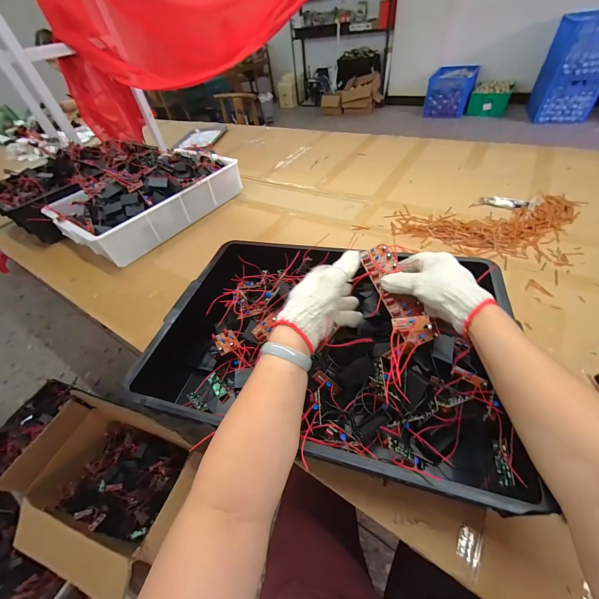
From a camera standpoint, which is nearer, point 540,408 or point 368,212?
point 540,408

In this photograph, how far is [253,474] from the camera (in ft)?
0.786

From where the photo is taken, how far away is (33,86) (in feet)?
3.018

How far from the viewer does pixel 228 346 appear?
1.405 ft

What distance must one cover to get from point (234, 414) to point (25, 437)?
1371 mm

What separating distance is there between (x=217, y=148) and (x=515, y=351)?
1513 mm

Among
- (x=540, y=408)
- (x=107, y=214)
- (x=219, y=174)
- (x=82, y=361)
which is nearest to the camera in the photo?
(x=540, y=408)

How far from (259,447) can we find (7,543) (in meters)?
1.307

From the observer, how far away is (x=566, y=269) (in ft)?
1.791

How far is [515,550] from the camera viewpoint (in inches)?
11.51

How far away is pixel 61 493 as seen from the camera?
0.936 metres

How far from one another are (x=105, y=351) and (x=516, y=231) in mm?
1923

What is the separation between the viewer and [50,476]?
0.913 metres

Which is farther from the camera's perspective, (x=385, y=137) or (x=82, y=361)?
(x=82, y=361)

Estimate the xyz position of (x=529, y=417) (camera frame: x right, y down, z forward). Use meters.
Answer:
(0.207, 0.106, 0.245)

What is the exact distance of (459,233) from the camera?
0.648 m

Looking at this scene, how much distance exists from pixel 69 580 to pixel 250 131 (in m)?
1.898

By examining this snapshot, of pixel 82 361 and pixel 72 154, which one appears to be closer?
pixel 72 154

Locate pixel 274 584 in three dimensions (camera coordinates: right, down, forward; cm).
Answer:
(-3.9, 43.1, 41.3)

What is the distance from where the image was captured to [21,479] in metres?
0.837

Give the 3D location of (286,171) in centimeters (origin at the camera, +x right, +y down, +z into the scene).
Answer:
(-5.2, -49.6, 104.9)

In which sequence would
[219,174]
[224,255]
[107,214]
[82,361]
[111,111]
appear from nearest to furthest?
1. [224,255]
2. [107,214]
3. [219,174]
4. [111,111]
5. [82,361]

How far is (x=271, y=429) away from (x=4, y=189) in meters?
1.172
